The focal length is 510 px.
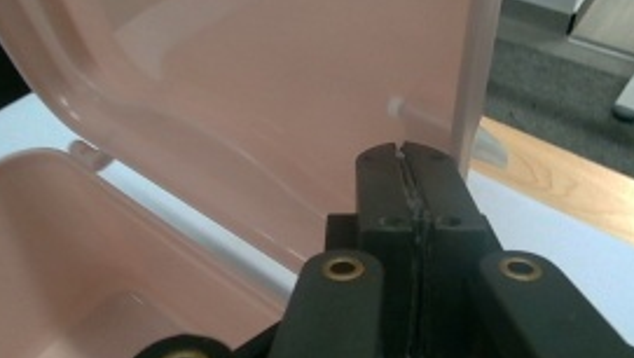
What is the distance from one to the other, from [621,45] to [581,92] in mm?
290

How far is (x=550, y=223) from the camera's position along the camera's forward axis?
13.65 inches

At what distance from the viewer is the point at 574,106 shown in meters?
1.325

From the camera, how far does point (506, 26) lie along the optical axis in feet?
5.255

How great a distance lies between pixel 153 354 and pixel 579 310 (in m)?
0.050

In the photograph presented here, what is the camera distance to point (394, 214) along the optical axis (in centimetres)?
8.5

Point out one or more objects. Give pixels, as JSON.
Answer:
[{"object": "lid", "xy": [249, 26]}]

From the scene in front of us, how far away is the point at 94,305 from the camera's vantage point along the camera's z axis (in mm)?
338

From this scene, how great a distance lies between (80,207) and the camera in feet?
0.925

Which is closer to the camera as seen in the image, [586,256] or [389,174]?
[389,174]

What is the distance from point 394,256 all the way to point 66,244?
27.0cm

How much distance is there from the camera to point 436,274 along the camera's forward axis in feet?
0.259

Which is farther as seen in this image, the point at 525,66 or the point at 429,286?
the point at 525,66

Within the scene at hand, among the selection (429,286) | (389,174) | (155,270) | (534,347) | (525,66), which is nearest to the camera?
(534,347)

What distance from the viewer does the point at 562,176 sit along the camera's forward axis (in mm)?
397

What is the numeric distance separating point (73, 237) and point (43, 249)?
1.6 centimetres

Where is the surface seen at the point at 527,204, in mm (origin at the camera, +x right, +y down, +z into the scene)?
(153, 19, 359)

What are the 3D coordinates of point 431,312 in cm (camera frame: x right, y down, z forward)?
(1.8, 2.1, 8.0)
